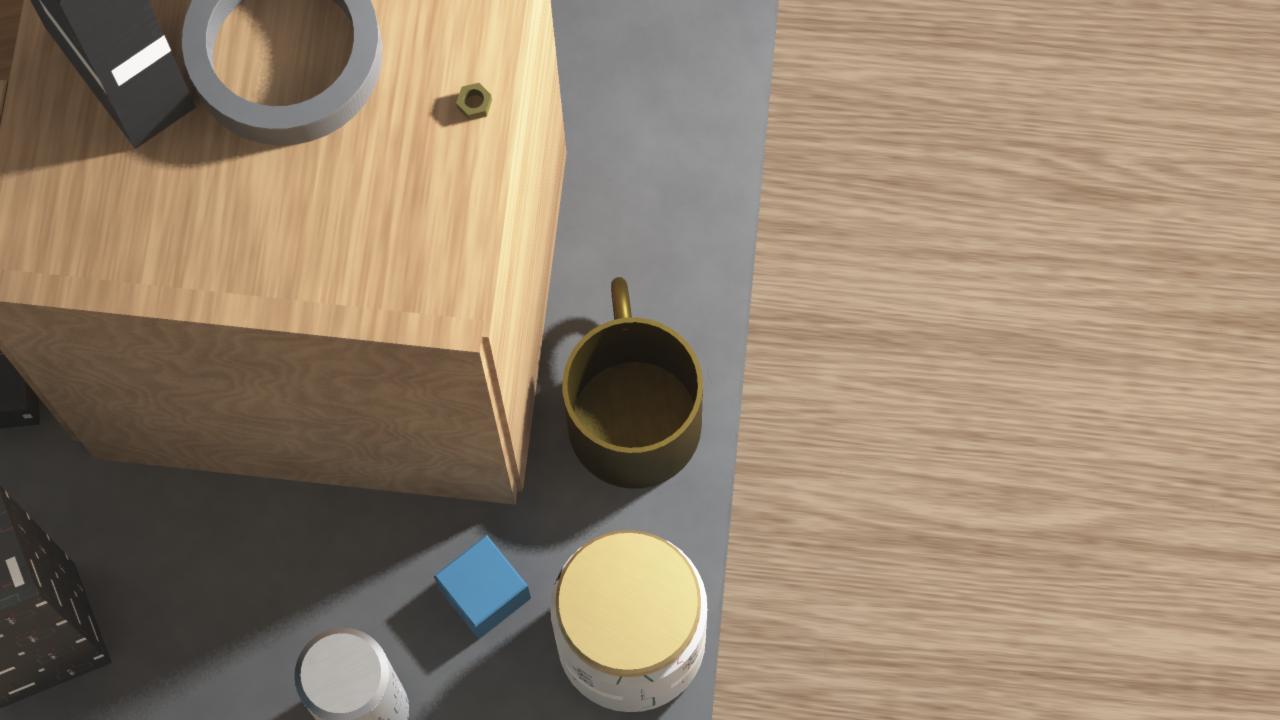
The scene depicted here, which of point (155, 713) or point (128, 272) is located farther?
point (155, 713)

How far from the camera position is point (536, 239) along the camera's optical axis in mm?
1670

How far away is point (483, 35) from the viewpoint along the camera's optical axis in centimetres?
149.2

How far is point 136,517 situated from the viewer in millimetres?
1765

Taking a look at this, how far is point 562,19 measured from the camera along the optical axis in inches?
72.96

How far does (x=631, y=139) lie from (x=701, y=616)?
0.35 meters

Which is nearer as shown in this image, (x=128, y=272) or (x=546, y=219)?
(x=128, y=272)

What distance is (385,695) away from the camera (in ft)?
5.27

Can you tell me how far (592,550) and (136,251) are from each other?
0.33 meters

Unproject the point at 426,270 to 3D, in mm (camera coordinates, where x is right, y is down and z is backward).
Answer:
(-108, -45, -1457)

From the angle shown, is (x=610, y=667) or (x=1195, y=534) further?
(x=1195, y=534)

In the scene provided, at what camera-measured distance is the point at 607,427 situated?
1.77 meters

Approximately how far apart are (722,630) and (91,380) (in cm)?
102.6

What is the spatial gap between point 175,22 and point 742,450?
3.759ft

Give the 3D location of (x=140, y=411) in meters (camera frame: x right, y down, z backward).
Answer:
(-0.286, 0.029, -1.644)

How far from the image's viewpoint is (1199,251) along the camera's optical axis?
2608 mm

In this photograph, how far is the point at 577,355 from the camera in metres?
1.70
